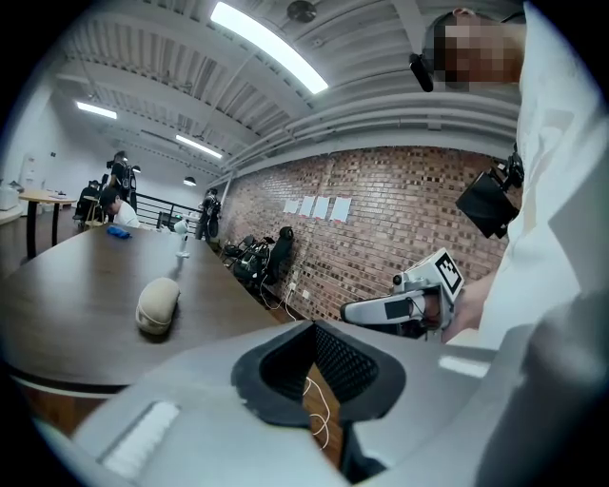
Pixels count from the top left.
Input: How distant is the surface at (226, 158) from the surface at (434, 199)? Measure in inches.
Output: 206.1 inches
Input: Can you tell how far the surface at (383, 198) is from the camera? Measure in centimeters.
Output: 134.7 centimeters
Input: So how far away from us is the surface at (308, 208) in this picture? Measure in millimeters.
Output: 1981 millimeters
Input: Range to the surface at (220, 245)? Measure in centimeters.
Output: 391.6 centimeters
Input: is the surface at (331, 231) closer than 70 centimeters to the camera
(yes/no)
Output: no
